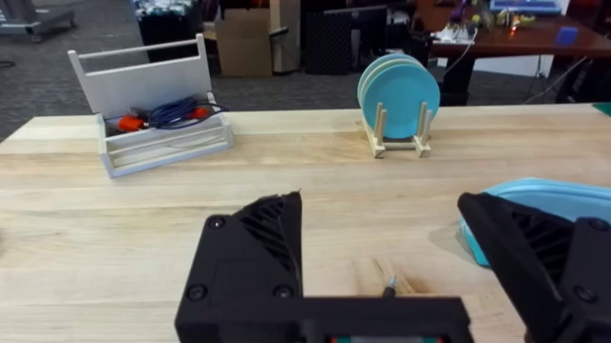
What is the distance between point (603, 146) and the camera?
1.775ft

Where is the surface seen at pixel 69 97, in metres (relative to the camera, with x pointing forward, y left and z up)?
(2.890, 1.943, 0.645)

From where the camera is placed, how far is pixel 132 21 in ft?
16.33

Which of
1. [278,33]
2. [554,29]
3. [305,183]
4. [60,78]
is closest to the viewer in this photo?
[305,183]

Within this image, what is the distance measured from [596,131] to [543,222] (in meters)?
0.59

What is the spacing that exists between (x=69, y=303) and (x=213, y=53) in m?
3.40

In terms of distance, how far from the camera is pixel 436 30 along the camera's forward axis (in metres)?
1.44

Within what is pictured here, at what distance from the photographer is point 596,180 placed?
473 mm

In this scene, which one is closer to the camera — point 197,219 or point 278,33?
point 197,219

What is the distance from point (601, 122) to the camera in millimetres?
603

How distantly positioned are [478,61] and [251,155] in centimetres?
323.9

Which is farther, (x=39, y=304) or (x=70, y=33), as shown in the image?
(x=70, y=33)

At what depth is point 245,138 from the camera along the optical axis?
1.906 feet

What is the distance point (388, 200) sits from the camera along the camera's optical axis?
0.45m

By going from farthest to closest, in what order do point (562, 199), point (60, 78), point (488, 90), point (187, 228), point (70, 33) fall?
1. point (70, 33)
2. point (60, 78)
3. point (488, 90)
4. point (187, 228)
5. point (562, 199)

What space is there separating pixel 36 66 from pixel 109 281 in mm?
4234

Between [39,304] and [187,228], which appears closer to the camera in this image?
[39,304]

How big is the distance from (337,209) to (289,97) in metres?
2.46

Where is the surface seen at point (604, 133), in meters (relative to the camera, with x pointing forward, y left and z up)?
(0.570, -0.496, 0.068)

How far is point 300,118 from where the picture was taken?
0.64 m

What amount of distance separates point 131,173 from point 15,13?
5.23 meters

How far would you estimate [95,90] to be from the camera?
0.51 m

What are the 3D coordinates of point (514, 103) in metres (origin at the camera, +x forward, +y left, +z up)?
(2.592, -1.576, 0.536)
